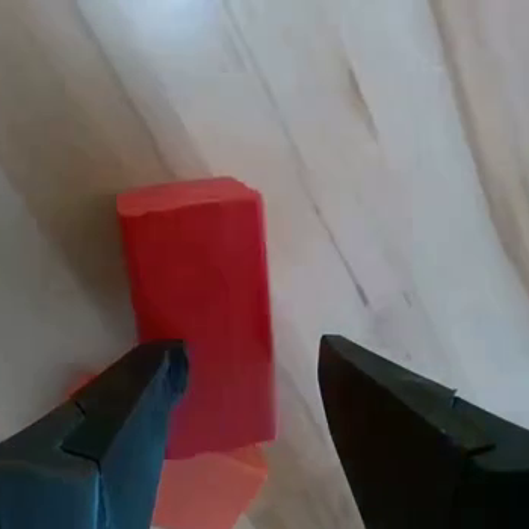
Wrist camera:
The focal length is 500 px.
In this image, the red block @ column 192, row 235 sits on the gripper's left.
